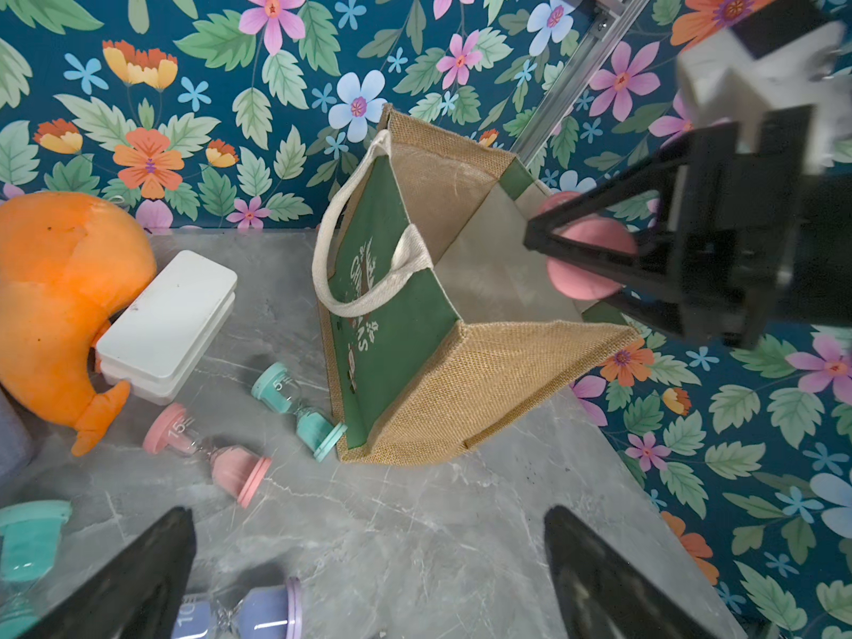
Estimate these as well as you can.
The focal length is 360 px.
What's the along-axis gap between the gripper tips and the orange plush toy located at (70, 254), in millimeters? In the gripper's forward direction, the gap from the tips to the orange plush toy located at (70, 254) measures 233 mm.
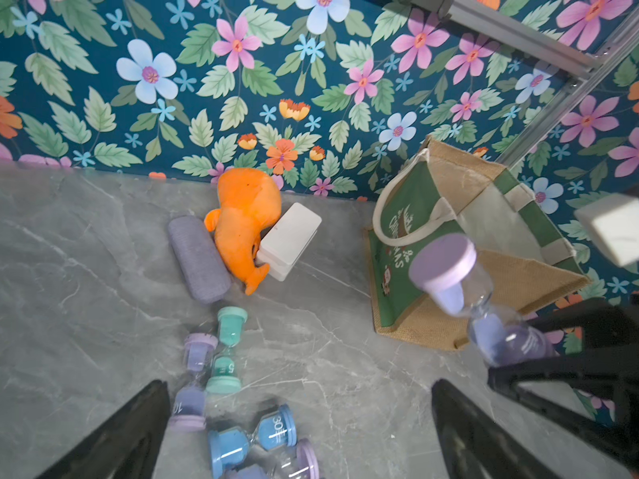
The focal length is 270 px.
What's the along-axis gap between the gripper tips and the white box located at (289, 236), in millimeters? In the gripper's forward direction, the gap from the tips to the white box located at (289, 236) measures 369 mm.
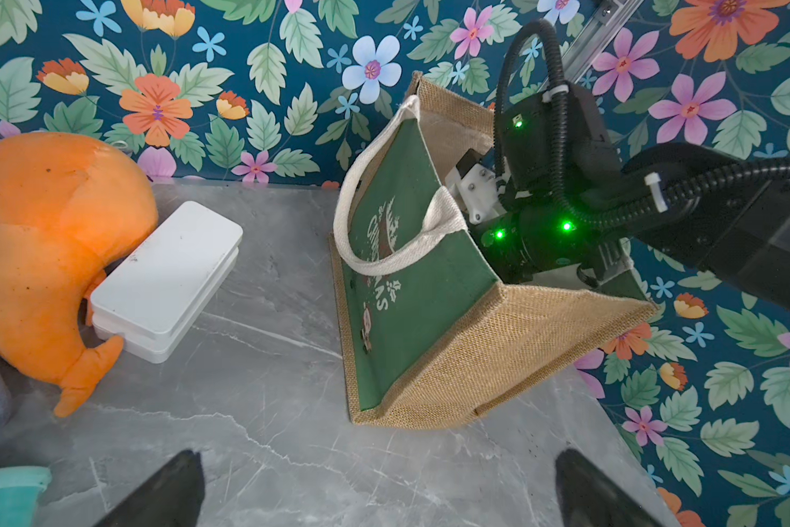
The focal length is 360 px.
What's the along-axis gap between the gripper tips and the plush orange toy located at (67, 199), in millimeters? In the gripper's forward direction, the gap from the tips to the plush orange toy located at (67, 199) measures 216 mm.
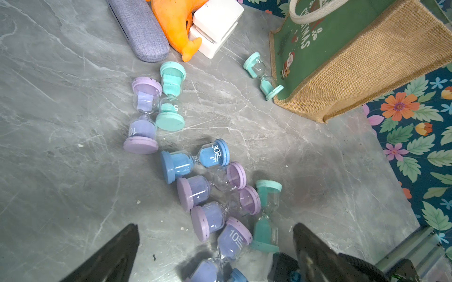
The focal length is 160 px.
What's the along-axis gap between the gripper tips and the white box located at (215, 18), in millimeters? In the gripper's forward direction, the gap from the tips to the white box located at (215, 18) measures 330 mm.
